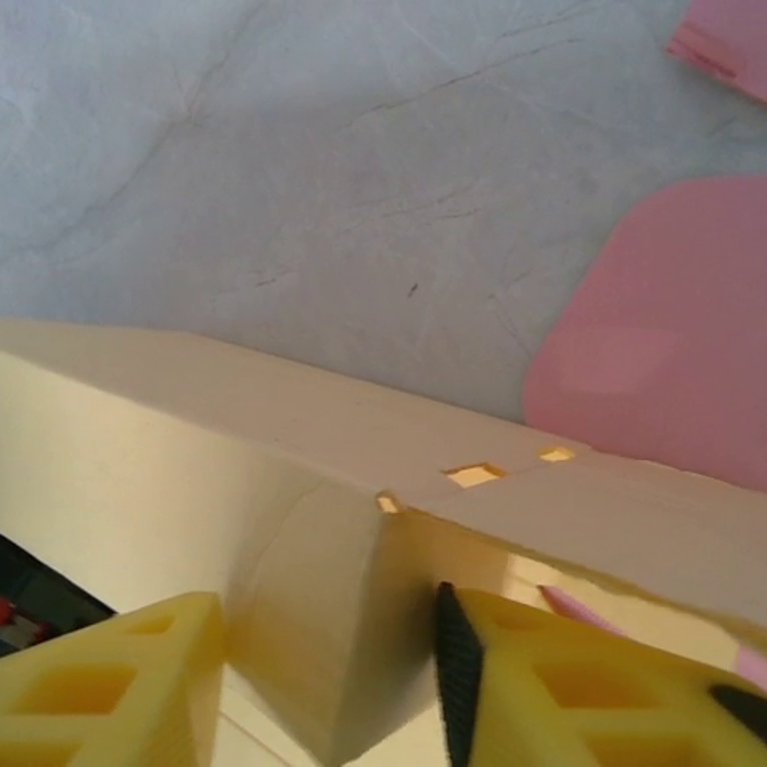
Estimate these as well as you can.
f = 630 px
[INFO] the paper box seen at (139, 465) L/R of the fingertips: left
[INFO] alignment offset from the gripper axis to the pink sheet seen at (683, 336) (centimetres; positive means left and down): [-8, -2]
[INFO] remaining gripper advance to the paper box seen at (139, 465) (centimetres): 2
